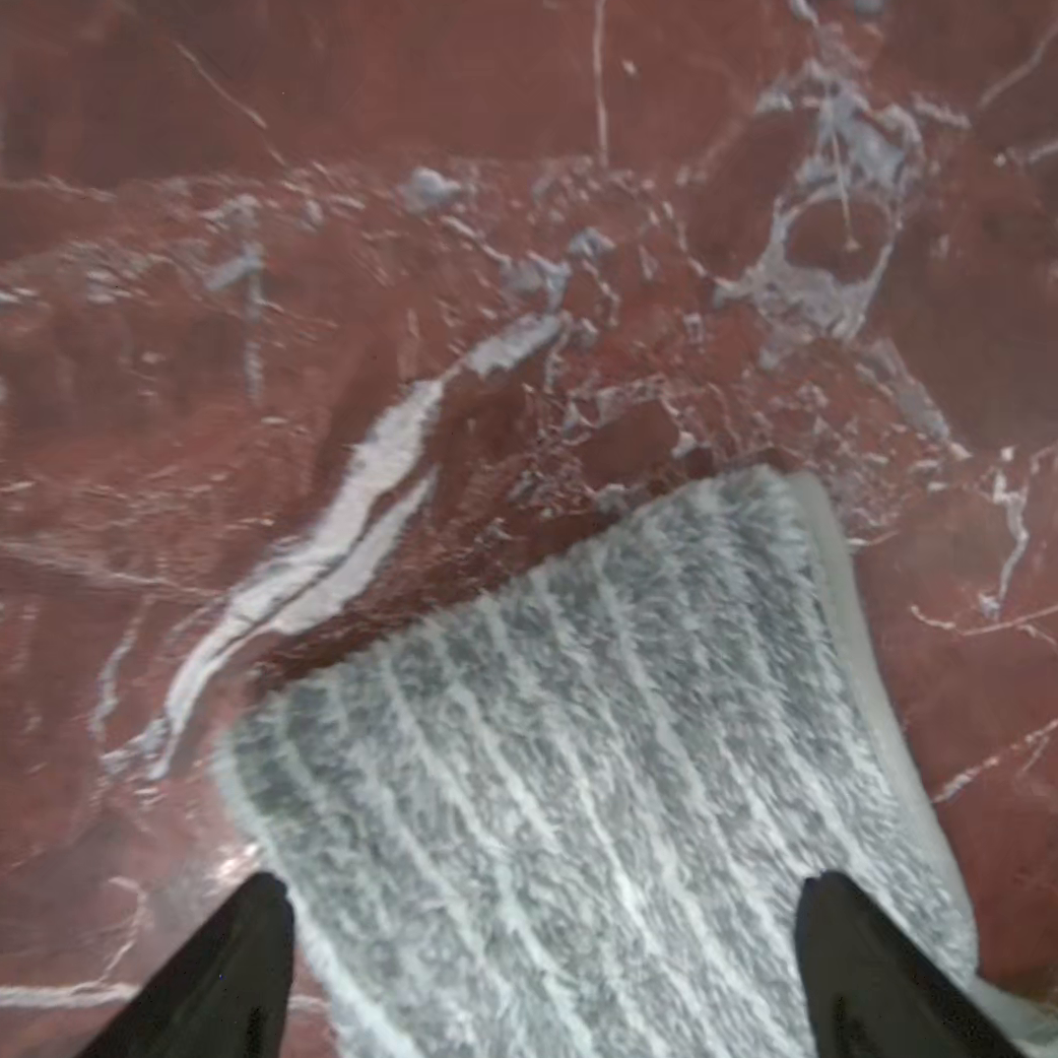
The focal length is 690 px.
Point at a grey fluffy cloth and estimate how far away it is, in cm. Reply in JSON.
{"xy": [542, 803], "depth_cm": 14.2}
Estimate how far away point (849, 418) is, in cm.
14.5
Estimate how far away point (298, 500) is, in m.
0.144
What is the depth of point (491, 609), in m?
0.137
